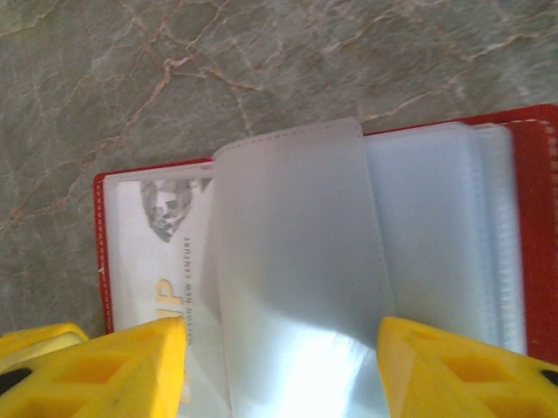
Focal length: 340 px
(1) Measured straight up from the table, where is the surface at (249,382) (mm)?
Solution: 16 millimeters.
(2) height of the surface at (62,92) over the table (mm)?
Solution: 0 millimeters.
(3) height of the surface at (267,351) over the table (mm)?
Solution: 16 millimeters.
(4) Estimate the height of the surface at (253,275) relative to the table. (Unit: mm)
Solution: 17 millimeters.
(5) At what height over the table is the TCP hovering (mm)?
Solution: 18 millimeters.
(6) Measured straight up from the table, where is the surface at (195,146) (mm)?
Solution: 0 millimeters.
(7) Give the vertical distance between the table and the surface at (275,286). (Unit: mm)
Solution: 16 millimeters.
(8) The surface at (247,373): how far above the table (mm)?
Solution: 16 millimeters.
